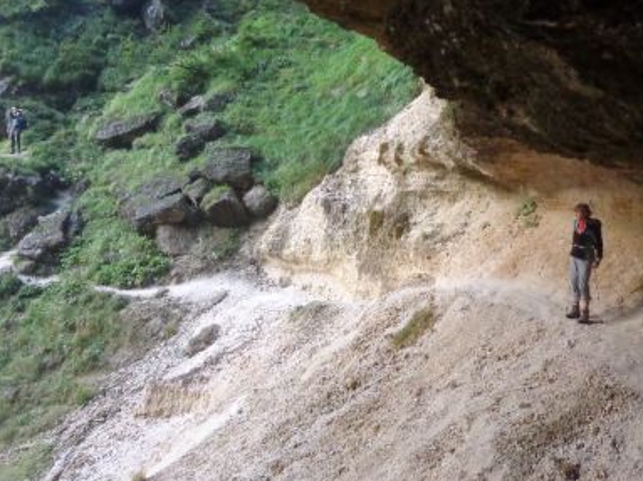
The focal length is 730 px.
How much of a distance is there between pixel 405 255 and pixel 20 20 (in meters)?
23.2

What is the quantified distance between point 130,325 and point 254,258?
10.4 ft

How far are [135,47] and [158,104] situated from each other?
5511 mm

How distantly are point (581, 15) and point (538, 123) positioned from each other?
2.04m

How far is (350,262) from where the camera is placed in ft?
44.0

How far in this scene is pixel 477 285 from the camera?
964 centimetres

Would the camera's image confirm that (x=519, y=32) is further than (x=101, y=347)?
No

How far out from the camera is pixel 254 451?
9.58 meters

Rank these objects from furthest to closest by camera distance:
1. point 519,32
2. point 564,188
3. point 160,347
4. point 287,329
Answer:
point 160,347 > point 287,329 > point 564,188 > point 519,32

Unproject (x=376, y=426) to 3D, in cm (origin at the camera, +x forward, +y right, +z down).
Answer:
(846, 63, 209)

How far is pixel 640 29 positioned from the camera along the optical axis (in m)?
4.32

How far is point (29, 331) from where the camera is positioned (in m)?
17.4

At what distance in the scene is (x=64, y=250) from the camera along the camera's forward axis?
1960 centimetres

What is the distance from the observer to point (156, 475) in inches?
429

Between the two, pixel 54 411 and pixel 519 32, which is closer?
pixel 519 32

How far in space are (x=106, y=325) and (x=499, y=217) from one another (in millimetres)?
10066

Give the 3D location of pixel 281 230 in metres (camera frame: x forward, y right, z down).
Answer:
(16.28, -0.90, -0.24)

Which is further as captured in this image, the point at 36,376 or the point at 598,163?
the point at 36,376

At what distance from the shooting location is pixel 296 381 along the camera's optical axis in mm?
10861

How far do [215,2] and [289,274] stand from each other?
1666 cm

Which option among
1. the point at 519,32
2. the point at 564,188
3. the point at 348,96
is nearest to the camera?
the point at 519,32

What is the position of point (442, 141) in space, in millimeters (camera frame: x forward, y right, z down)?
(10450, 1738, -1429)

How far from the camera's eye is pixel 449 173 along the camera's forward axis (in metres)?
11.2
